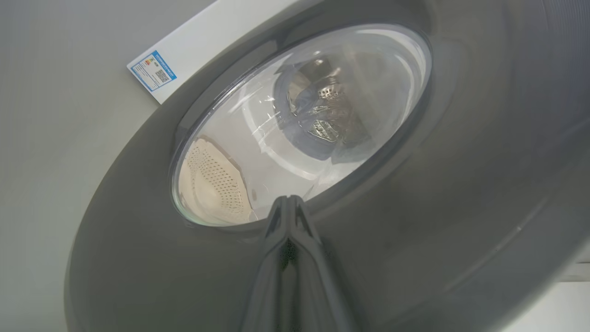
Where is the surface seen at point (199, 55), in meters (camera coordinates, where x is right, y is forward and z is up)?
(-0.203, 0.465, 0.225)

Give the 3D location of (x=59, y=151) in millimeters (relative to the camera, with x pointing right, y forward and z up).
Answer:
(-447, 399, 19)

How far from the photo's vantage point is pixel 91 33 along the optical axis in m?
0.475

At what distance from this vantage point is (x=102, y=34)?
19.54 inches

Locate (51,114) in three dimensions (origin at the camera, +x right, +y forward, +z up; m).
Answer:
(-0.462, 0.396, 0.090)

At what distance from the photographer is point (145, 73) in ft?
1.739

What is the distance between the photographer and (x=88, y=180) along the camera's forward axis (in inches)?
17.02

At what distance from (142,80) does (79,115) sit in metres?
0.168

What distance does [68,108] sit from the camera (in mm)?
422

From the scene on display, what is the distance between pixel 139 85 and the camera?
56.4 centimetres

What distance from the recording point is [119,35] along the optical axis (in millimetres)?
532

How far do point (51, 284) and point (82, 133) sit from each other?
280 mm

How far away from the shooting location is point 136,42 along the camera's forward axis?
1.824 ft

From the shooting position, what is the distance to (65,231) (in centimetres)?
38.2
